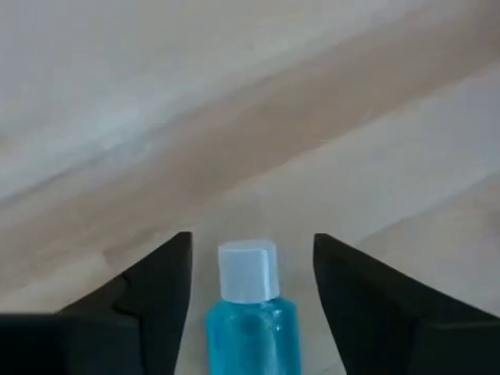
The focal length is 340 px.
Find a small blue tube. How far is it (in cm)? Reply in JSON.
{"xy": [248, 319], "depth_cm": 12.0}
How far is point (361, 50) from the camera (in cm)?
14.2
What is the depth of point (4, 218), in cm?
13.7
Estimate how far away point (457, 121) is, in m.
0.144
